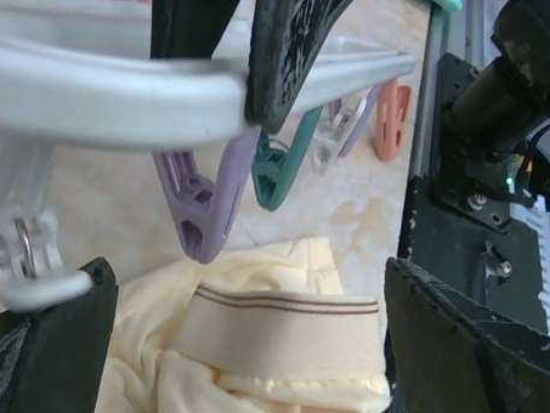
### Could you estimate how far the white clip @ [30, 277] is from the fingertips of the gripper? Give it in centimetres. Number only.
6.3

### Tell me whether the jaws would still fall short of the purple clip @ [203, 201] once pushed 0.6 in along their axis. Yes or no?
Yes.

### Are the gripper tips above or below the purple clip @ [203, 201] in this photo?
Below.

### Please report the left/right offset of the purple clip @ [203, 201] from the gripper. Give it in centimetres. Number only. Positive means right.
-1.5

